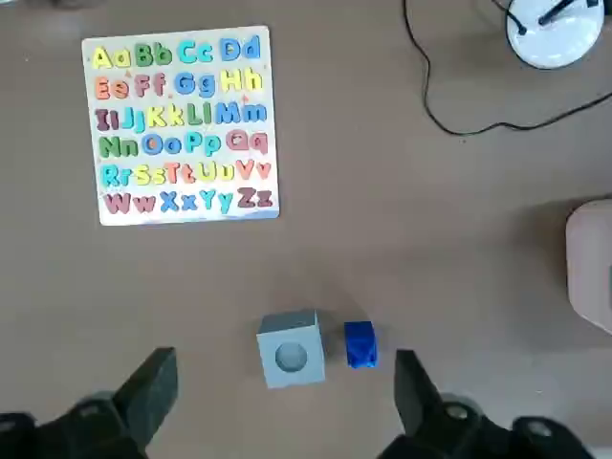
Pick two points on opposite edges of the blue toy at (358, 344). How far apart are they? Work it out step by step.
Real span ≈ 4.3 cm
Opposite edges: (346, 346), (375, 343)
Span in pixels = sqrt((375 - 346)^2 + (346 - 343)^2) = 29 px
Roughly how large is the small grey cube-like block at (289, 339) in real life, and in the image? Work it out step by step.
Real span ≈ 11.3 cm
Opposite edges: (286, 312), (295, 384)
Span in pixels = sqrt((295 - 286)^2 + (384 - 312)^2) = 73 px
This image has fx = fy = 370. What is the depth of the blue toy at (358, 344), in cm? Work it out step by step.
Depth = focal length * real span / span in pixels = 370 * 4.3 / 29 = 54.9 cm
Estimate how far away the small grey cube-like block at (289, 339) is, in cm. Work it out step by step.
Depth = focal length * real span / span in pixels = 370 * 11.3 / 73 = 57.3 cm
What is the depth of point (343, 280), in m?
0.628
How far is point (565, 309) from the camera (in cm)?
62.4
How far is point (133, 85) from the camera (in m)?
0.595
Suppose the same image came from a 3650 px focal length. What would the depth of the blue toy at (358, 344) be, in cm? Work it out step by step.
Depth = focal length * real span / span in pixels = 3650 * 4.3 / 29 = 541.2 cm
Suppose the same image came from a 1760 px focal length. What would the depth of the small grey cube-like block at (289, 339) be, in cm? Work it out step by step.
Depth = focal length * real span / span in pixels = 1760 * 11.3 / 73 = 272.4 cm
